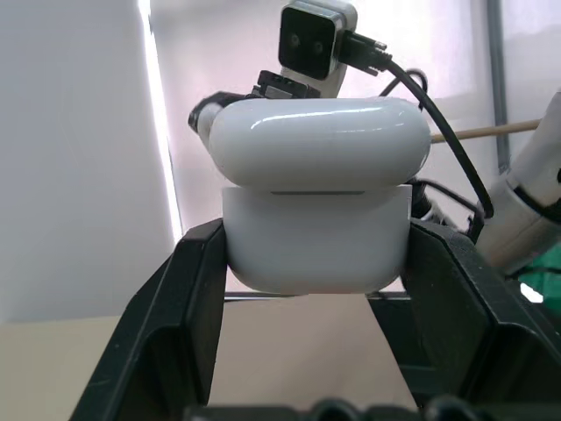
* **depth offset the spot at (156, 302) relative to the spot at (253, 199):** -25 mm
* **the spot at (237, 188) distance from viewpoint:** 88 mm
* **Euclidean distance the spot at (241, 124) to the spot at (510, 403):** 75 mm
